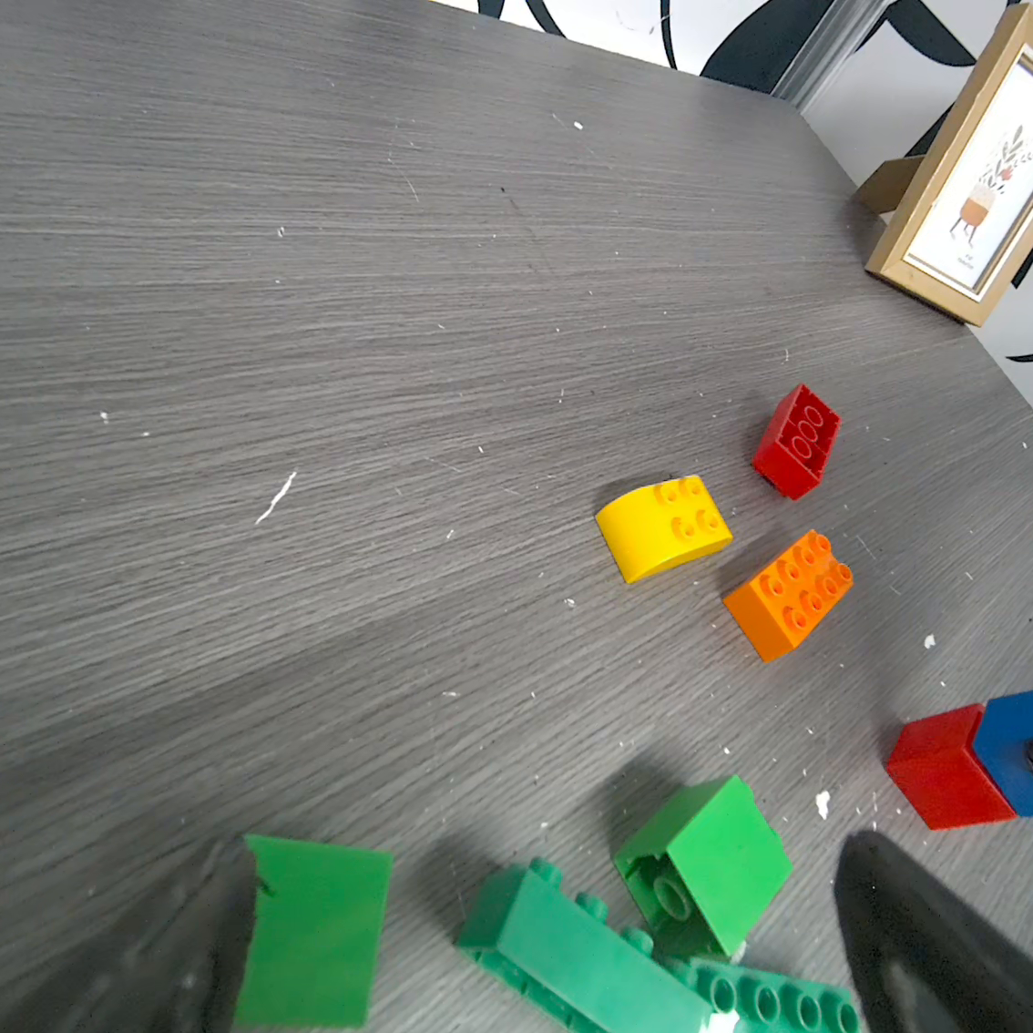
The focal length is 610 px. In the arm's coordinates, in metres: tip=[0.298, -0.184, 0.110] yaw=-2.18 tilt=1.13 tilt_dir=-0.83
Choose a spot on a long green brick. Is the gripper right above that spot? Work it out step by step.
Long green brick: pixel (540, 939)
Spot straight below the gripper: (383, 918)
Offset right in the image ~ 0.033 m
Offset up in the image ~ -0.005 m
Image right, in the arm's axes = (cos(yaw), sin(yaw)) = (cos(-2.18), sin(-2.18)) = (-0.572, -0.820)
Image up, in the arm's axes = (-sin(yaw), cos(yaw)) = (0.820, -0.572)
Move = offset right * image right + offset up * image up = 0.033 * (-0.572, -0.820) + (-0.005) * (0.820, -0.572) = (-0.023, -0.024) m
Goal = tip + move = (0.298, -0.184) + (-0.023, -0.024) = (0.275, -0.208) m
Distance to move = sqrt((-0.023)**2 + (-0.024)**2) = 0.033 m
Lined up (within 0.02 m)? 0.033 >= 0.02, so no
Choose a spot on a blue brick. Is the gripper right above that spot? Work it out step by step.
Blue brick: pixel (1026, 715)
Spot straight below the gripper: (383, 918)
Offset right in the image ~ 0.231 m
Offset up in the image ~ 0.067 m
Image right, in the arm's axes = (cos(yaw), sin(yaw)) = (cos(-2.18), sin(-2.18)) = (-0.572, -0.820)
Image up, in the arm's axes = (-sin(yaw), cos(yaw)) = (0.820, -0.572)
Move = offset right * image right + offset up * image up = 0.231 * (-0.572, -0.820) + 0.067 * (0.820, -0.572) = (-0.077, -0.228) m
Goal = tip + move = (0.298, -0.184) + (-0.077, -0.228) = (0.221, -0.412) m
Distance to move = sqrt((-0.077)**2 + (-0.228)**2) = 0.241 m
Lined up (within 0.02 m)? 0.241 >= 0.02, so no
